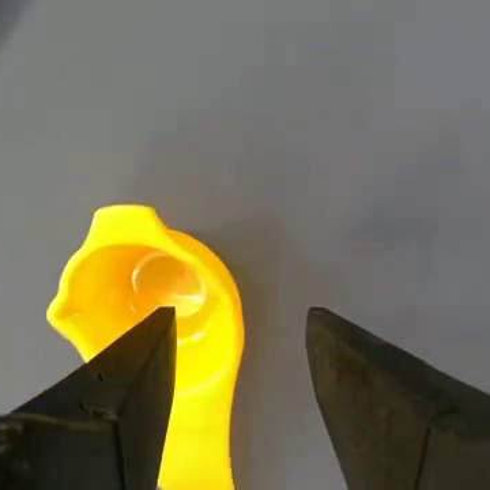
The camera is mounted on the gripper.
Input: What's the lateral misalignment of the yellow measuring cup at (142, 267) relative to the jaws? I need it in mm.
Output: 28 mm to the left
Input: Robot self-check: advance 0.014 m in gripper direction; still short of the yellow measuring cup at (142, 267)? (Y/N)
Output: Y
